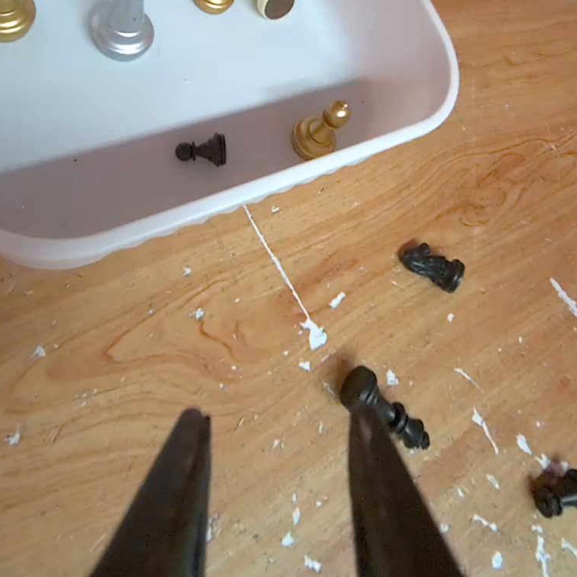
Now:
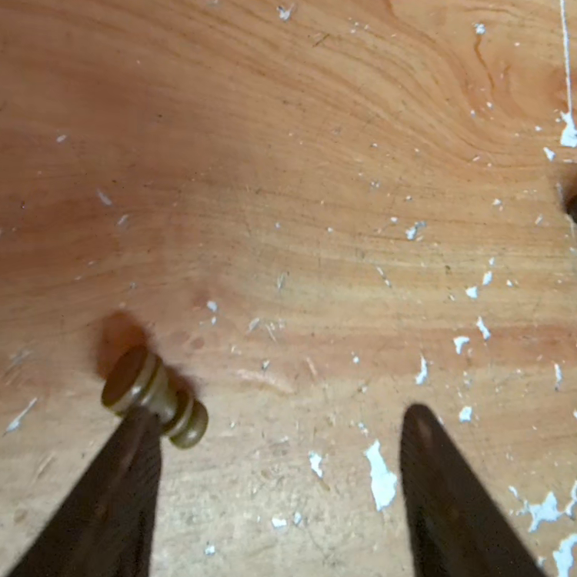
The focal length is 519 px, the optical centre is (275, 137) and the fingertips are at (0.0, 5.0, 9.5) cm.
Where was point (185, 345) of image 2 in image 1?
out of view
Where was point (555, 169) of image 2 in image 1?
[316, 374]
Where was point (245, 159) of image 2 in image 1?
out of view
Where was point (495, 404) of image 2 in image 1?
out of view
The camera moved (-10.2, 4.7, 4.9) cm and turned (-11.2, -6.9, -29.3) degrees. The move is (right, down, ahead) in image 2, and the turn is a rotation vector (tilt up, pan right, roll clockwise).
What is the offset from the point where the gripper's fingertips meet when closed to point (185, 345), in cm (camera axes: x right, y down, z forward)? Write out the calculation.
Match in image 1: out of view, so can't triangulate
Depth by eye ≈ 14.3 cm
Right of the camera ≈ -2.5 cm
Down from the camera ≈ 5.4 cm
Offset = (right, down, depth) - fingertips = (-2.5, 5.4, 14.3) - (0.0, 5.0, 9.5) = (-2.5, 0.4, 4.8) cm
Between the fingers? no
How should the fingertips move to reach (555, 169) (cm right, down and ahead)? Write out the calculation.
Match in image 1: (316, 374)
Lens distortion: small
Corrected for the turn = (316, 374) rotated by (11.2, 6.9, 29.3) degrees = (282, 270)
Disparity in x = 282 - 555 = -273 px
Pixels from centre = 282 - 275 = 7 px
Depth = (focal length * move right - pixels from centre * move ahead) / disparity = (519 * (-10.2) - 7 * 4.9) / (-273) = (-5293.8 - 34.3) / (-273) = -5328.1 / (-273) = 19.5 cm
Right of the camera = (x - centre x) * depth / focal length = (555 - 275) * 19.5 / 519 = 10.5 cm
Down from the camera = (y - centre y) * depth / focal length = (169 - 137) * 19.5 / 519 = 1.2 cm
Offset = (right, down, depth) - fingertips = (10.5, 1.2, 19.5) - (0.0, 5.0, 9.5) = (10.5, -3.8, 10.0) cm
Between the fingers? no
